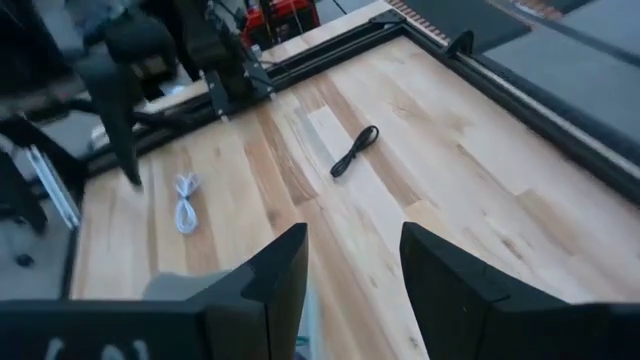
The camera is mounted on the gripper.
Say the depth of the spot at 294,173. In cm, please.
54.2 cm

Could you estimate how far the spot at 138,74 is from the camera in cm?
22.8 cm

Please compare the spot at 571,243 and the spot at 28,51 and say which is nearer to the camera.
the spot at 28,51

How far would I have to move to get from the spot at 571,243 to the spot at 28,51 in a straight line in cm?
51.9 cm

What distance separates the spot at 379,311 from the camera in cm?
37.6 cm

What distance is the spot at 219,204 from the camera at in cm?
54.2 cm

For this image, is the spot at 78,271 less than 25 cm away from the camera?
no

